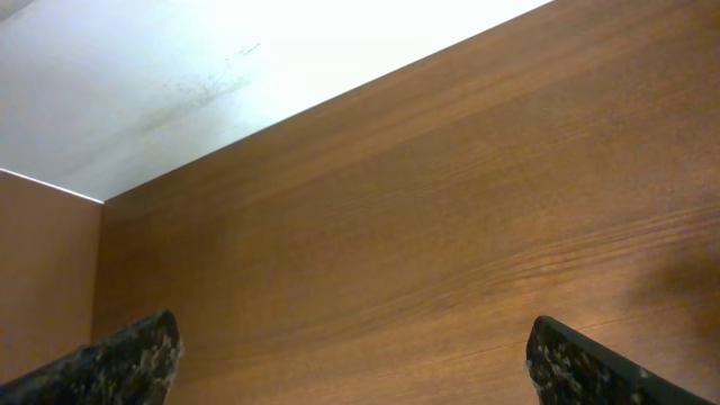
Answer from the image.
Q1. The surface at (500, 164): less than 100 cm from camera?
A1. yes

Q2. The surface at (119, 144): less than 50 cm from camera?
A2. no

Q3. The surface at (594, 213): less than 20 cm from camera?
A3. no

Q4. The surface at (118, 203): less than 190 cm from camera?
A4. yes

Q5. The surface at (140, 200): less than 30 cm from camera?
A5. no

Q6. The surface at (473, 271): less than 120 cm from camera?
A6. yes

